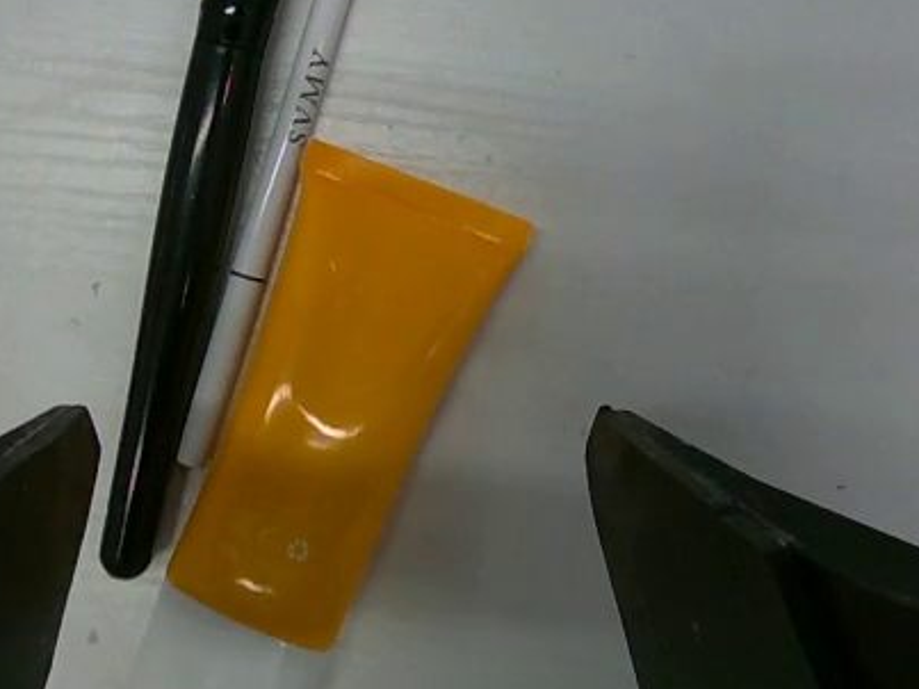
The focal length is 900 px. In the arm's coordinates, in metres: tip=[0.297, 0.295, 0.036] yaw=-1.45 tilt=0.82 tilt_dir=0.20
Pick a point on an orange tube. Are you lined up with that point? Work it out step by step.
Orange tube: at (397, 263)
Going straight down, the gripper lands at: (347, 411)
Offset right in the picture ≈ 0.009 m
Offset up in the picture ≈ 0.027 m
Picture right, in the arm's axes = (cos(yaw), sin(yaw)) = (cos(-1.45), sin(-1.45)) = (0.121, -0.993)
Picture up, in the arm's axes = (-sin(yaw), cos(yaw)) = (0.993, 0.121)
Move = offset right × picture right + offset up × picture up = 0.009 × (0.121, -0.993) + 0.027 × (0.993, 0.121) = (0.028, -0.006) m
Target = tip + move = (0.297, 0.295) + (0.028, -0.006) = (0.325, 0.289) m
Distance to move = √(0.028² + (-0.006)²) = 0.029 m
Lined up (within 0.02 m)? 0.029 ≥ 0.02, so no
